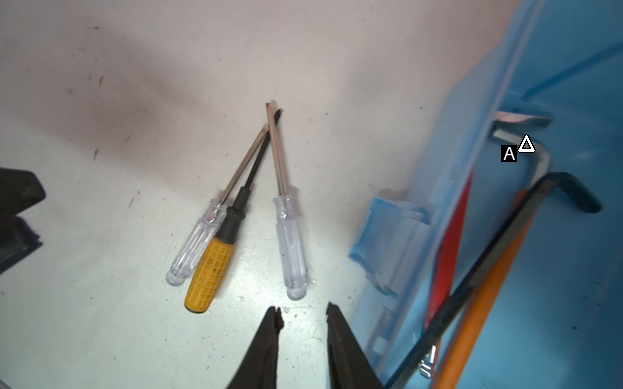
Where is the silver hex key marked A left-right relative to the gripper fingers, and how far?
right by 15.7 cm
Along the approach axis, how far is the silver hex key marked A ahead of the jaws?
8.3 cm
